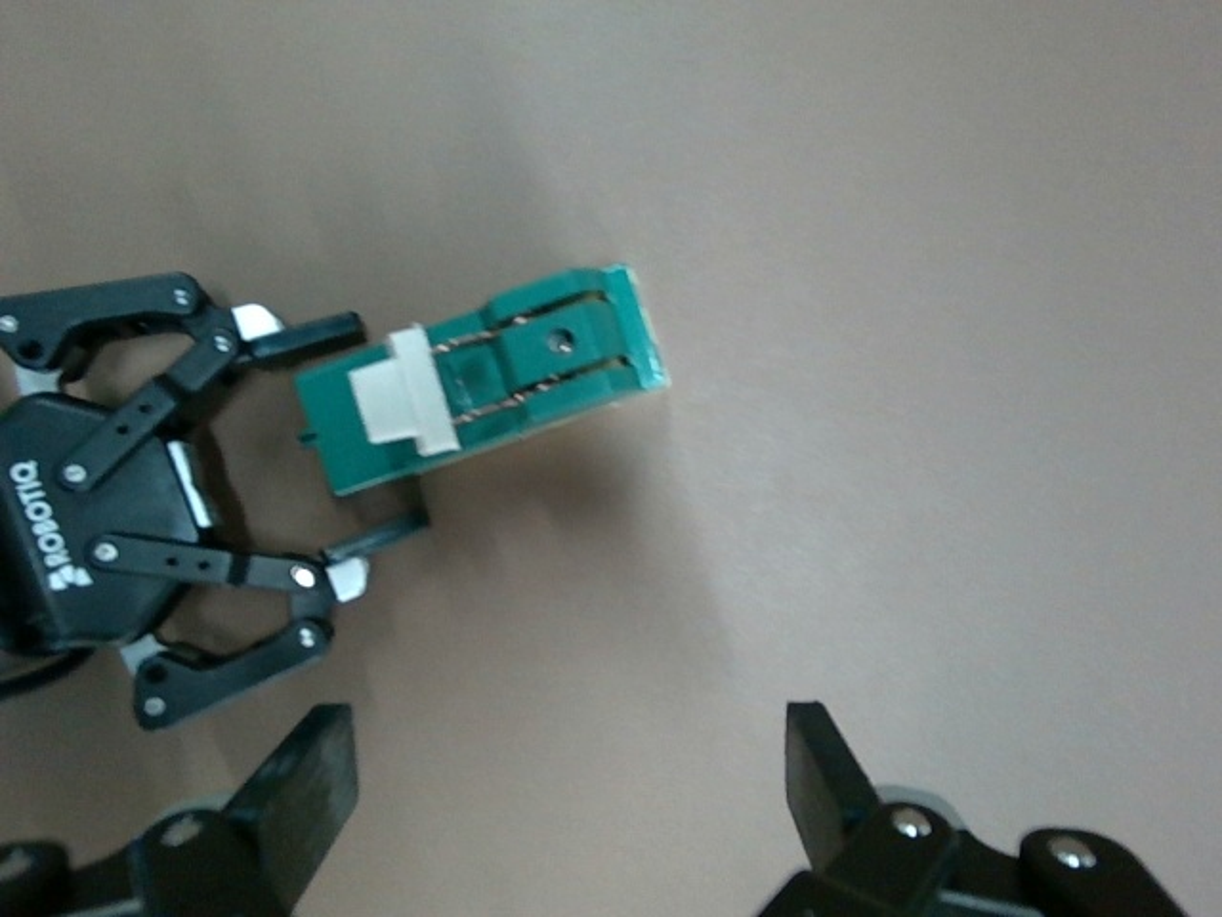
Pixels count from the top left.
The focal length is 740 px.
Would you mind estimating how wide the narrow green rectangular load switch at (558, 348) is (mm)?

Approximately 44mm

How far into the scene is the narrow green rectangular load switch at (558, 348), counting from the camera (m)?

Approximately 0.231m

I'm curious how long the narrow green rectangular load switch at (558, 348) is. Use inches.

Approximately 4.9in

